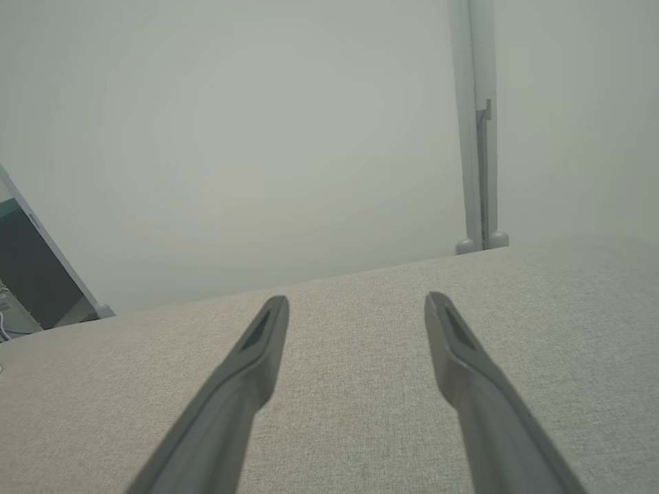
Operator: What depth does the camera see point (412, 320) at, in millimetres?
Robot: Roughly 332 millimetres
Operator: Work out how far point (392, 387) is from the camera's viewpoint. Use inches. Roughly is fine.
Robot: Roughly 10 inches
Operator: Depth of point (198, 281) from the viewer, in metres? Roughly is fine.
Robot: Roughly 0.80 metres
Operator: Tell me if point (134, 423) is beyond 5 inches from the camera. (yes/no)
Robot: Yes
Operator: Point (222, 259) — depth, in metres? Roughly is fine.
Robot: Roughly 0.77 metres
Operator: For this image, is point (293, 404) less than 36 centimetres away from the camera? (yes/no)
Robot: Yes
